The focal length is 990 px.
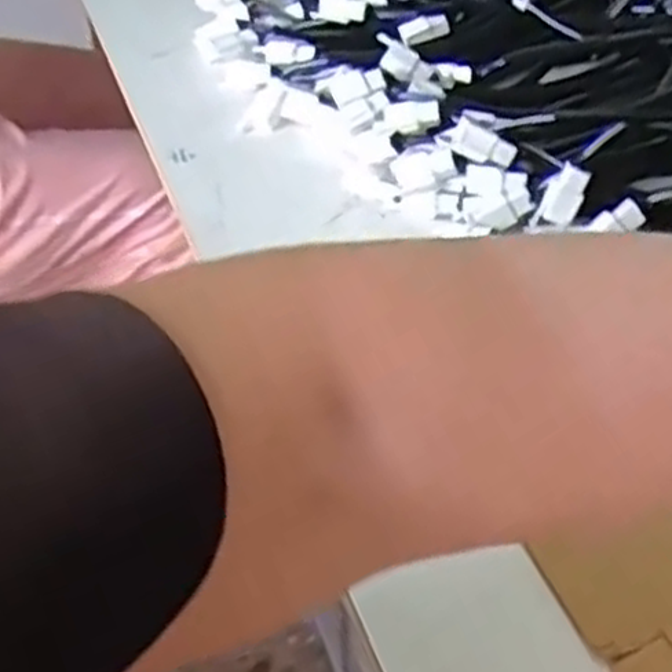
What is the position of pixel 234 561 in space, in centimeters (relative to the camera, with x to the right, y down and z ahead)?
(-2.2, 4.9, 23.1)

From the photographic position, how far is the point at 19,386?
209mm

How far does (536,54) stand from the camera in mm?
600

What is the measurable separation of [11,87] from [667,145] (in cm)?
90.8

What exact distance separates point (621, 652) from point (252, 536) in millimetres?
169

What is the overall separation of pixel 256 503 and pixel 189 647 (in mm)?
52

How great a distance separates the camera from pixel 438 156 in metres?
0.498

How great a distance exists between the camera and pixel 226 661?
1.191 metres

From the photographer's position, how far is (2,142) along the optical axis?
1044mm

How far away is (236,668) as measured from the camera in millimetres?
1193

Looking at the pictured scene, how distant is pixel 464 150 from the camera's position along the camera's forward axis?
0.484 metres

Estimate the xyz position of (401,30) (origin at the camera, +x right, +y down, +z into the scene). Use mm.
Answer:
(42, -194, 614)

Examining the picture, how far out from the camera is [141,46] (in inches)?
45.45

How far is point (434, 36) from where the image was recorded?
0.626 m

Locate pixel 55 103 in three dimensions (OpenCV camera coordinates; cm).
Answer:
(-34.4, -29.0, 124.9)
